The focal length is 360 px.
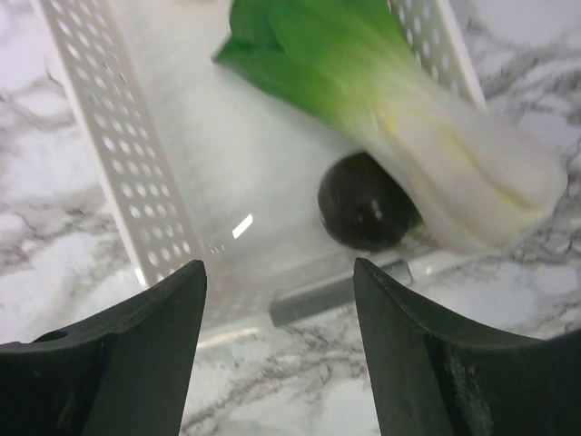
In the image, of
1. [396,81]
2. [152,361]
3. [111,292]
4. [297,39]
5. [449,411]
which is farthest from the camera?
[111,292]

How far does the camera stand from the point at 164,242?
23.6 centimetres

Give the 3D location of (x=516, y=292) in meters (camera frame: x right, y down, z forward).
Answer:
(0.168, 0.054, 0.264)

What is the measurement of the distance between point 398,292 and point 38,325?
0.33 metres

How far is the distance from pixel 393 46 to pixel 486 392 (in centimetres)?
17.8

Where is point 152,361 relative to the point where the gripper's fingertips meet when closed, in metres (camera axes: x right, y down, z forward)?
(-0.030, 0.017, -0.058)

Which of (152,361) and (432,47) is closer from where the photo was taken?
(152,361)

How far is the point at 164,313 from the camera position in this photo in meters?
0.10

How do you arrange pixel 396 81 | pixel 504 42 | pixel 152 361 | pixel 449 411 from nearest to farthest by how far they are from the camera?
pixel 449 411 → pixel 152 361 → pixel 396 81 → pixel 504 42

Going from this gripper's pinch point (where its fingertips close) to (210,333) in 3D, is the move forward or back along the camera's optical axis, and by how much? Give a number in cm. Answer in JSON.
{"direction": "forward", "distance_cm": 5.7}

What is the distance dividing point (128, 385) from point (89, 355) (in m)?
0.02

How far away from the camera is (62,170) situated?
0.29 metres

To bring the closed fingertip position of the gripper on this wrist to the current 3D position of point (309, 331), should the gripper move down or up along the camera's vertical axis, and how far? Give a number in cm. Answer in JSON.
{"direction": "down", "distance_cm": 6.8}

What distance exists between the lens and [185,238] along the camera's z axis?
0.27 metres

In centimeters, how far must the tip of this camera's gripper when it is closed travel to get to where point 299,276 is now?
13.3

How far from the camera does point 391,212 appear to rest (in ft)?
0.68

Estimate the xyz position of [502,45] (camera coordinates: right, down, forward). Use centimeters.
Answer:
(15.0, -12.5, 25.3)

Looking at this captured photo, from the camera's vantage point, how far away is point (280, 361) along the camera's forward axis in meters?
0.28

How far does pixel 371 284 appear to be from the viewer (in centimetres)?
11.4

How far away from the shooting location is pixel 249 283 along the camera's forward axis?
0.930 ft

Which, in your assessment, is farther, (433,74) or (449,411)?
(433,74)

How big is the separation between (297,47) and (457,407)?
19.2cm

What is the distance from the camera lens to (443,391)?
61mm

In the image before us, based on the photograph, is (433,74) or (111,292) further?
(111,292)

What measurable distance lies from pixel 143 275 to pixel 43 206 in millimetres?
164

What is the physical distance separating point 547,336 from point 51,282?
0.40 metres

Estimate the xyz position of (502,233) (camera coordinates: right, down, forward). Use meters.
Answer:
(0.090, 0.006, 0.152)
